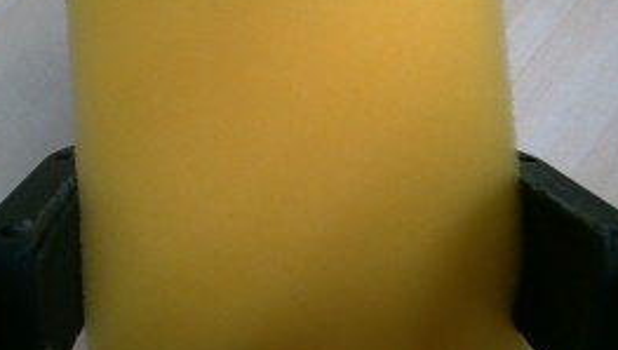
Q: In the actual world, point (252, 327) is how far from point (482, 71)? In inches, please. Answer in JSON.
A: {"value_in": 2.1}
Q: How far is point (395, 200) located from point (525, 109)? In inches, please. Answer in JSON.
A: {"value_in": 3.7}
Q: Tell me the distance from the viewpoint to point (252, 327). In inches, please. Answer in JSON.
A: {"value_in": 3.1}
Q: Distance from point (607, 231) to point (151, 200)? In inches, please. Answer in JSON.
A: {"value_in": 2.5}
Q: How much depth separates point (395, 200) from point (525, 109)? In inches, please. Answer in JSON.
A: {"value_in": 3.0}
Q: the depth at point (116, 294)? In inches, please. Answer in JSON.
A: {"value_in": 3.1}
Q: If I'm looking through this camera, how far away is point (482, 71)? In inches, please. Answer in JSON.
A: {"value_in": 3.3}
